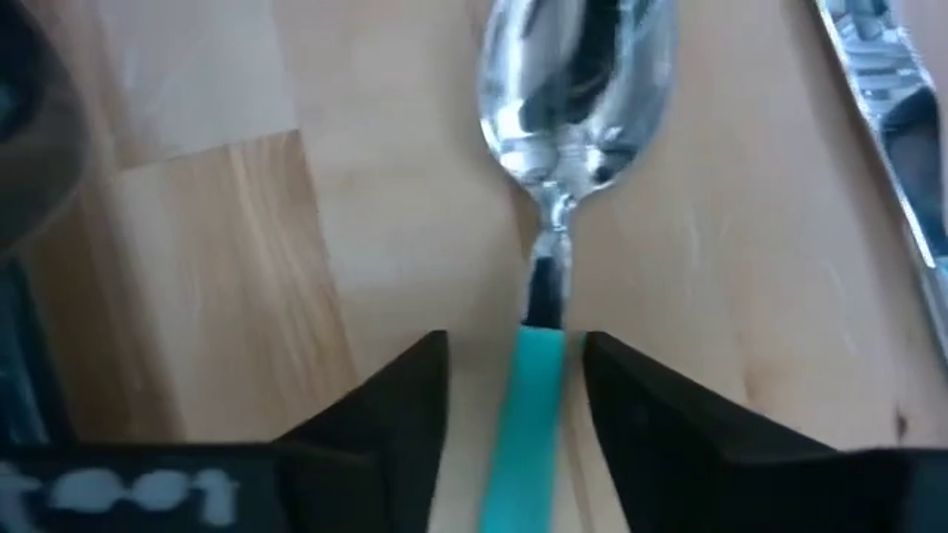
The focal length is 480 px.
A cursor meant for the metal-bowled spoon located at (578, 59) was placed on the silver table knife located at (883, 68) by mistake. Which direction, as seen in this photo, corrects it: left or right?
left
Would cropping away the left half of the photo leave the silver table knife located at (883, 68) in it?
yes
